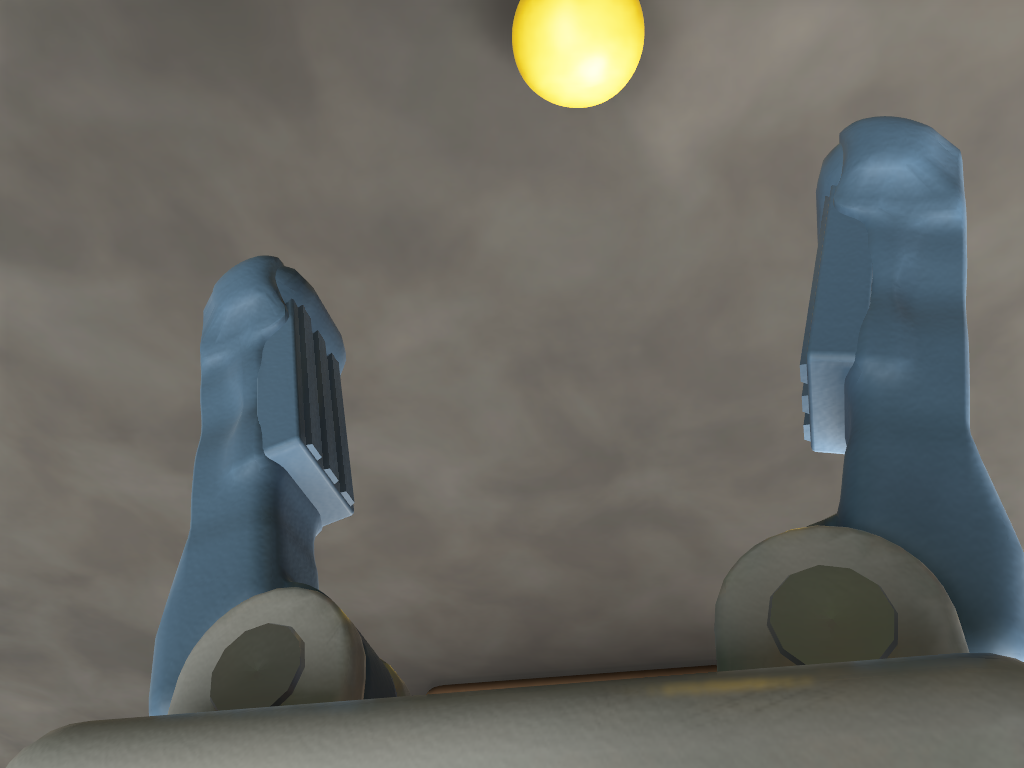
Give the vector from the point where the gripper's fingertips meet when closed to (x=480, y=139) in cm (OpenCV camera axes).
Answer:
(-1.4, -3.6, 6.3)

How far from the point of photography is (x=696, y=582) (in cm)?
30.2

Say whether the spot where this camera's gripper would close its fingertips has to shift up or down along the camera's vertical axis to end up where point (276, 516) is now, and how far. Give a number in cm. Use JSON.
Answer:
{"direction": "down", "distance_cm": 3.5}

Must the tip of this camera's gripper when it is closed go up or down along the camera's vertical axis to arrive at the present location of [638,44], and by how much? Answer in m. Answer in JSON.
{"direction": "up", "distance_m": 0.044}

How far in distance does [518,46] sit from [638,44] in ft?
0.074

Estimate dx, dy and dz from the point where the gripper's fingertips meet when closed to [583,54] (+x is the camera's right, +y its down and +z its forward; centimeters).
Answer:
(0.6, -4.0, 2.6)

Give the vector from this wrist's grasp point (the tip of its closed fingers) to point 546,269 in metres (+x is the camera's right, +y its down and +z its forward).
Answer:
(0.002, -0.010, 0.087)

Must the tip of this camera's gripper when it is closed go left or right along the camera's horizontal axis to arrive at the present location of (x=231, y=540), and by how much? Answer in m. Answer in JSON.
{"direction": "left", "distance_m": 0.037}

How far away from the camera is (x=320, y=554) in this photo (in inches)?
11.83

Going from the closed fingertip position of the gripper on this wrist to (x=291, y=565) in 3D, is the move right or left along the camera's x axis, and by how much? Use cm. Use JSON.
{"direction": "left", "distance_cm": 3.1}

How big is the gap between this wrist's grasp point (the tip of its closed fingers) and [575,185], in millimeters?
76

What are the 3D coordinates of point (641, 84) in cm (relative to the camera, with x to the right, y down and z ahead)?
(2.8, -6.4, 17.4)

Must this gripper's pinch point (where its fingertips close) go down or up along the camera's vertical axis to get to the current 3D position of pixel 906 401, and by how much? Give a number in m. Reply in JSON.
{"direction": "down", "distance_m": 0.021}

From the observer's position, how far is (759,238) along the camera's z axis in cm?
19.9

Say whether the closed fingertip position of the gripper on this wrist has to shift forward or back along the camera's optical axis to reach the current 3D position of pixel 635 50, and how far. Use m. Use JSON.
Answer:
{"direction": "forward", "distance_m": 0.030}

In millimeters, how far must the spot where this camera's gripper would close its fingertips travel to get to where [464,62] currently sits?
72

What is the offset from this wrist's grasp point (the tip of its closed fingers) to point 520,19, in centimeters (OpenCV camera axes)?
(-0.5, -4.8, 3.0)

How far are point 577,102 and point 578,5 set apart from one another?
17 millimetres

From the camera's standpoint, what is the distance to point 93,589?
324 millimetres
